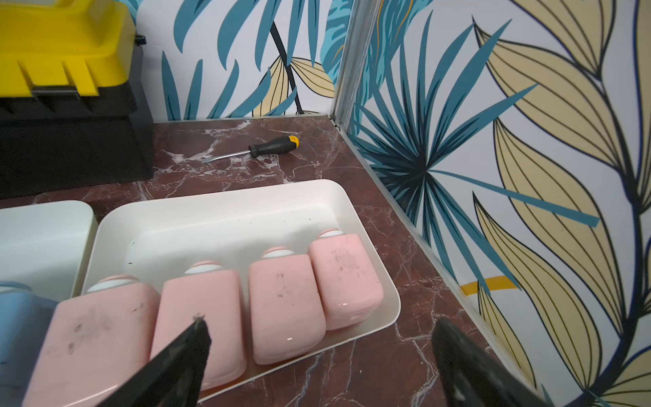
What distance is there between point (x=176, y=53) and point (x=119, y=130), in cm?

about 20.1 cm

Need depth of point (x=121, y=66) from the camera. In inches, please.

about 8.7 in

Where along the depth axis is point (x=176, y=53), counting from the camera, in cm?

about 38.2 cm

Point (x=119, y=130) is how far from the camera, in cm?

about 25.6 cm

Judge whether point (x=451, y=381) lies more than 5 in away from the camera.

no

